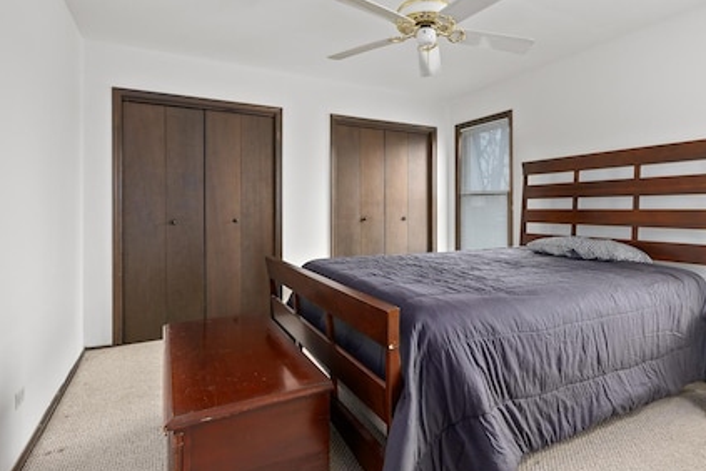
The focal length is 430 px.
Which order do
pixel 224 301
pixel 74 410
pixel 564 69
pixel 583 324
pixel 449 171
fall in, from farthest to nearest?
pixel 449 171 > pixel 224 301 > pixel 564 69 > pixel 74 410 > pixel 583 324

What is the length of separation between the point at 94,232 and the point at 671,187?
4.58 meters

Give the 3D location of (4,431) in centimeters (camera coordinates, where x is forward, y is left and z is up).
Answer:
(208, 142, -80)

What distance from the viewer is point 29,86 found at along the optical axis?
238cm

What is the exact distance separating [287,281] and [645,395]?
1969mm

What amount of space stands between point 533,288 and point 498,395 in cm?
60

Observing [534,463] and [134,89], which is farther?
[134,89]

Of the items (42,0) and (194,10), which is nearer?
(42,0)

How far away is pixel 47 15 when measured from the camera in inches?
108

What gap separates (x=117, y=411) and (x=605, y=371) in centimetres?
269

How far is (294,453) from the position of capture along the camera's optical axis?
60.6 inches

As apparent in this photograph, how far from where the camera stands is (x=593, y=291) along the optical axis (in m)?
2.01

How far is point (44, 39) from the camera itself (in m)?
2.68

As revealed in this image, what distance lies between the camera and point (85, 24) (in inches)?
139

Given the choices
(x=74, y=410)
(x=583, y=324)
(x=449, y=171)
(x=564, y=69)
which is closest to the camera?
(x=583, y=324)

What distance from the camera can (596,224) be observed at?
333cm

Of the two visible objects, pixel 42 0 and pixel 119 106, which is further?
pixel 119 106

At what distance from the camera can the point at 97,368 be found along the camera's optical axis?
3.56m

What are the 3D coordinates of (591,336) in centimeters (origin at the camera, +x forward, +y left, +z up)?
(189, -112, -47)

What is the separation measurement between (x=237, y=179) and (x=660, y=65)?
12.6 feet

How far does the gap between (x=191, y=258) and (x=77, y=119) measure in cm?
145

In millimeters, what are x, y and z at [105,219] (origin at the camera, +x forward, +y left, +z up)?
(4024, 2057, 157)

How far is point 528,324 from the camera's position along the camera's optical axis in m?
1.77
